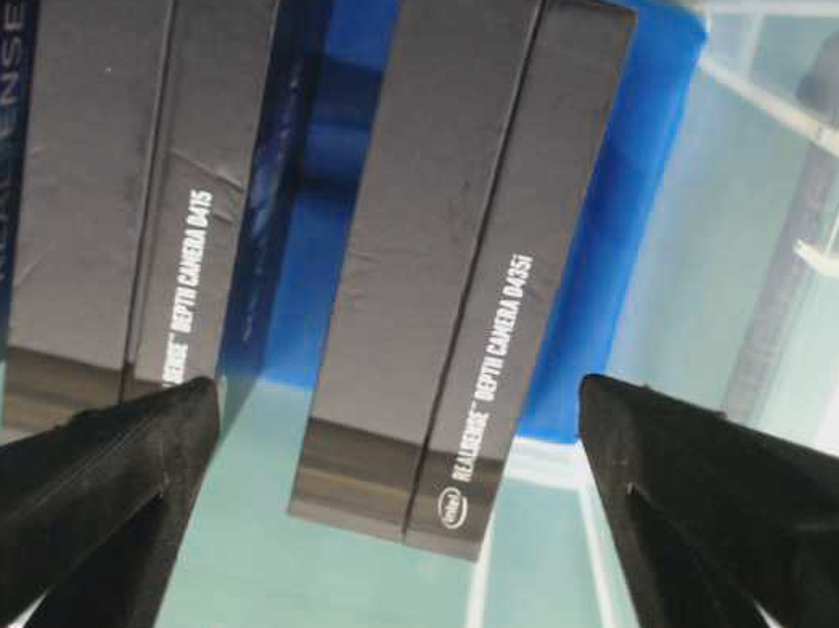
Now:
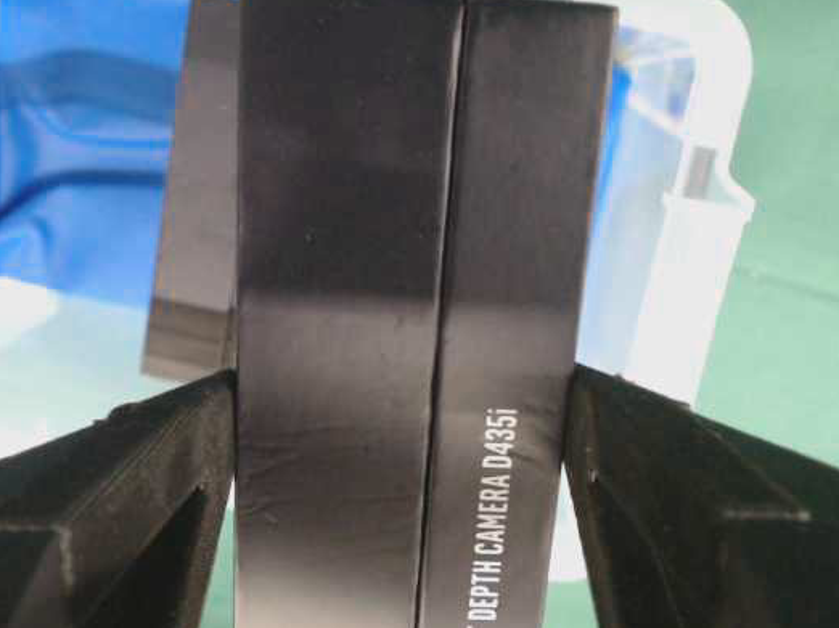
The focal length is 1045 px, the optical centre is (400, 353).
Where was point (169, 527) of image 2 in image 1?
on the gripper
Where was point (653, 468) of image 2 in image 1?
on the gripper
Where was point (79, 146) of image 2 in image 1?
out of view
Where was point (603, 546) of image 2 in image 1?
on the gripper
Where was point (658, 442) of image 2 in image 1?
on the gripper
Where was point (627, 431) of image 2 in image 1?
on the gripper
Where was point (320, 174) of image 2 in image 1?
out of view
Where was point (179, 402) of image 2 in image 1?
on the gripper
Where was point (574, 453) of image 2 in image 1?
on the gripper
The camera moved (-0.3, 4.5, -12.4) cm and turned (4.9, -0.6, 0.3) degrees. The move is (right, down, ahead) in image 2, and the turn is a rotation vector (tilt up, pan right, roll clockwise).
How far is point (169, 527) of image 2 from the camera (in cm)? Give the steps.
In image 1: it moves with the camera, so can't triangulate
Depth ≈ 13.1 cm
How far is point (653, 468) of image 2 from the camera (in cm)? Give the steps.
In image 1: it moves with the camera, so can't triangulate
Depth ≈ 11.2 cm
